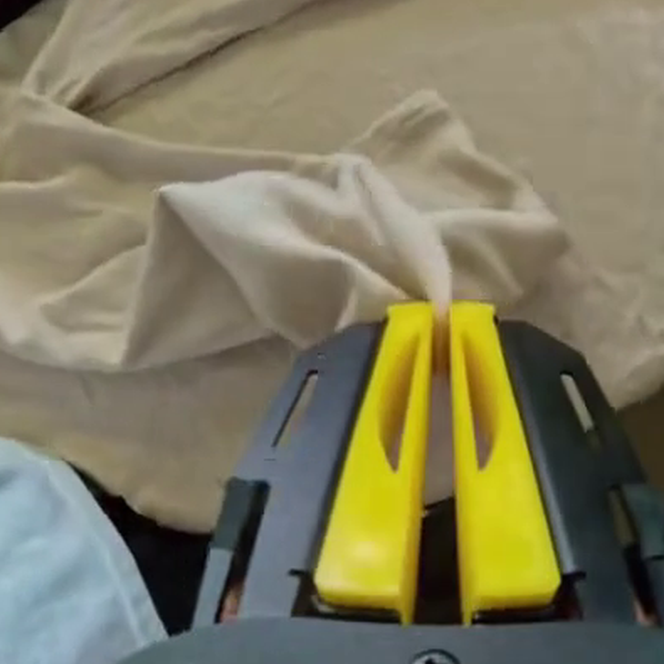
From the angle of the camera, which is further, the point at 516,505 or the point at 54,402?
the point at 54,402

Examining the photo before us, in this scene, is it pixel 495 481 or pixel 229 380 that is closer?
pixel 495 481

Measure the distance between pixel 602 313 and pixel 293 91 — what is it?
26.2 centimetres

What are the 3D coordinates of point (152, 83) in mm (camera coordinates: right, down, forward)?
(-174, -221, 384)

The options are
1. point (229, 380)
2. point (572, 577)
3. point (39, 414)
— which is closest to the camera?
point (572, 577)

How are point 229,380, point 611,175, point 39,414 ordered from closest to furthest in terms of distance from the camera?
point 611,175 → point 229,380 → point 39,414

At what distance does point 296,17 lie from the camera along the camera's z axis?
332 mm

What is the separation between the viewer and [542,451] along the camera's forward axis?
7.4cm

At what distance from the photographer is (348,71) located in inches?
11.99

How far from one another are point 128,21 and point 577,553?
1.873ft

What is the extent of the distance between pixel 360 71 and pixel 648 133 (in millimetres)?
199

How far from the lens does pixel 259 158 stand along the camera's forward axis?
29.9cm

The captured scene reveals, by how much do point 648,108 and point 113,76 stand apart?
1.480 ft

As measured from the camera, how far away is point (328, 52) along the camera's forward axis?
31.5 centimetres

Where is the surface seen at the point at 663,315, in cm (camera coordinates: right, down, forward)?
(17.6, -0.8, 20.8)

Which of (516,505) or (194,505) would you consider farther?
(194,505)

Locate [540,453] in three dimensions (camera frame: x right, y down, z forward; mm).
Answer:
(35, 21, 74)

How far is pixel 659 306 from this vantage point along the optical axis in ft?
0.687

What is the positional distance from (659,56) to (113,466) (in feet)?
1.581

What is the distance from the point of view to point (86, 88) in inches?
15.83

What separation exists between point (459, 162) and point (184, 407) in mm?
234

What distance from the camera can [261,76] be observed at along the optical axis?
1.095 ft

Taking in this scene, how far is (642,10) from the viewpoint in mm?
226
